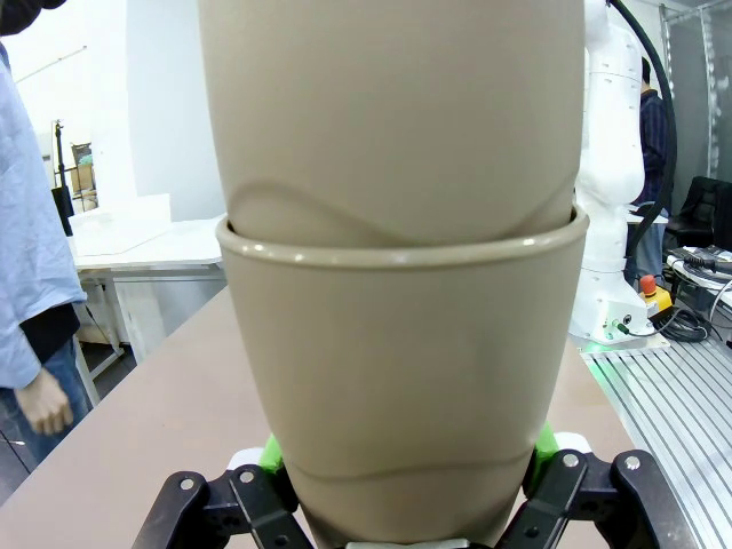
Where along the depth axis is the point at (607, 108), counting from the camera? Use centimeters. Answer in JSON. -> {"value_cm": 63.5}
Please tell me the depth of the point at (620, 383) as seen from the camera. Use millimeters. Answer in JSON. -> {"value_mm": 637}
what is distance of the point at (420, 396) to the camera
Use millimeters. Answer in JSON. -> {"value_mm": 68}
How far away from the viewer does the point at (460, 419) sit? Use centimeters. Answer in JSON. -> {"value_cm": 7.1}
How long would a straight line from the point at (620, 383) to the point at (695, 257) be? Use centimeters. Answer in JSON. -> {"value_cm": 58.9}
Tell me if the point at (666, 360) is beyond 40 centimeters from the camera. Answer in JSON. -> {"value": true}
